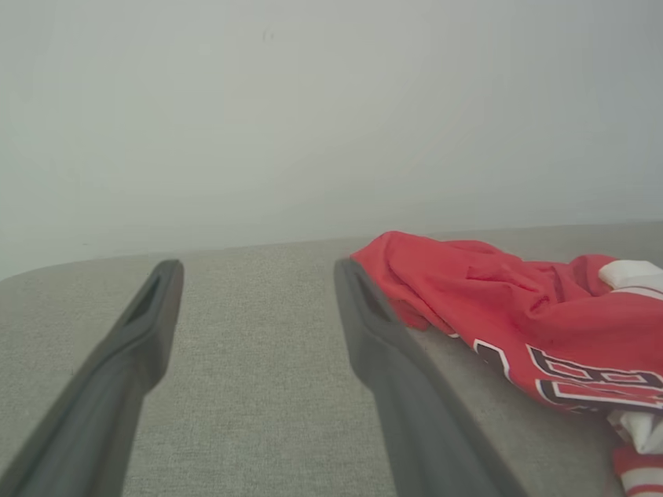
Prompt: So how far is pixel 379,494 from pixel 376,482? Report lengths in meters.
Response: That's roughly 0.006 m.

Prompt: The garment @ 565,341 from pixel 377,143, distance? Report lengths in meters.
Response: 0.450 m or so.

Prompt: Find which of the garment @ 565,341 and pixel 478,80 lies farther from the camera.
Response: Pixel 478,80 is further.

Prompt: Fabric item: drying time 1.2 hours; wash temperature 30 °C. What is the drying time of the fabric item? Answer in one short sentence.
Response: The drying time of the fabric item is 1.2 hours.

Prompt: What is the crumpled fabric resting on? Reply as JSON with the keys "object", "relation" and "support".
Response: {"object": "red fabric", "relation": "on", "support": "grey surface"}

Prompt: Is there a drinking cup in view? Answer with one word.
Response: No

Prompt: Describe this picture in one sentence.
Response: Two dark gripper fingers reach over a plain grey surface, with a crumpled red cloth that has white and black markings lying on the right and a pale wall behind.

